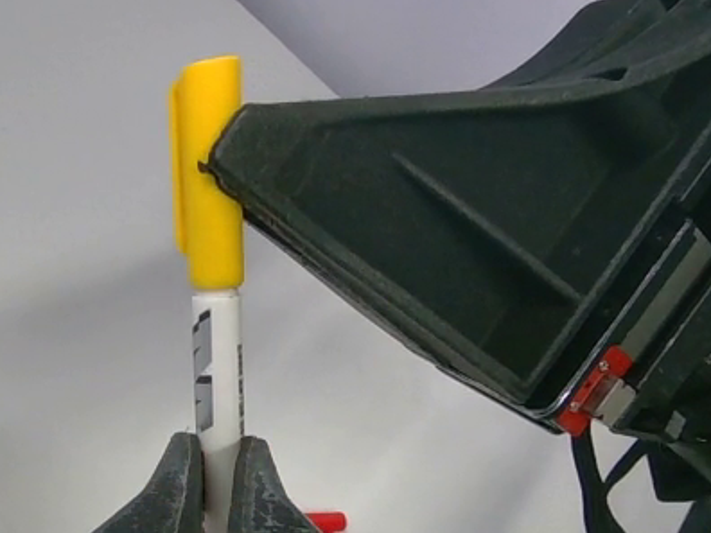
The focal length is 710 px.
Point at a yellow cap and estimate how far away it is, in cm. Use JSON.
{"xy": [209, 88], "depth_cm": 12.6}
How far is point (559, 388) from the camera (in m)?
0.14
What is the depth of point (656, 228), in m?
0.14
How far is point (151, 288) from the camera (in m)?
0.44
